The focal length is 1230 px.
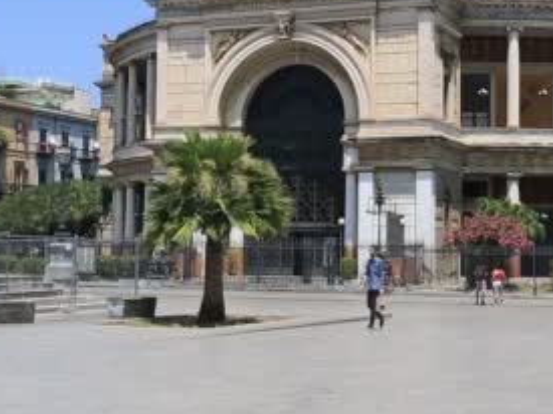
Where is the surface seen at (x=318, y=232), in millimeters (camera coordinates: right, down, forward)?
(2026, 1205, 59150)

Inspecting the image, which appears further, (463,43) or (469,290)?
(463,43)

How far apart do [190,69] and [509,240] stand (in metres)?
18.5

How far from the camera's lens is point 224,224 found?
28313 mm

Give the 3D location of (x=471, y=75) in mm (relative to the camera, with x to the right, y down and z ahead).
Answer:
(10051, -6790, 63436)

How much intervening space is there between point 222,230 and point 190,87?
33149mm

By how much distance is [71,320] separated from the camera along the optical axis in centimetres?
2924

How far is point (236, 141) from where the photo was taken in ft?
94.6

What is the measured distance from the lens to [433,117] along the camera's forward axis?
55452 millimetres

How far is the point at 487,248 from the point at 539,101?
638 inches

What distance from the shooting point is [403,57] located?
5579cm

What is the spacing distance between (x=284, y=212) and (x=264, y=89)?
1270 inches

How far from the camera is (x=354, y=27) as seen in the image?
188 ft

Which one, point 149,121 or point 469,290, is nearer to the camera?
point 469,290

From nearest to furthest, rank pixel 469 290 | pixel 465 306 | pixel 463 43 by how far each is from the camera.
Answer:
pixel 465 306, pixel 469 290, pixel 463 43

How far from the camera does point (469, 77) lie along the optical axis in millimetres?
63531

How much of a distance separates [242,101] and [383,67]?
26.1ft

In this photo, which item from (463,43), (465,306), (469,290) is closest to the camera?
(465,306)

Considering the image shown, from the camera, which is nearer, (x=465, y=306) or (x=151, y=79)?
(x=465, y=306)

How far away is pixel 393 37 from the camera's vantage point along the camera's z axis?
5615 centimetres

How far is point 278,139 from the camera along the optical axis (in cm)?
6089

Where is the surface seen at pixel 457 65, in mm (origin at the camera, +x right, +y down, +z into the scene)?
(8779, -6879, 59701)

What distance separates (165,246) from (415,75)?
28644 millimetres
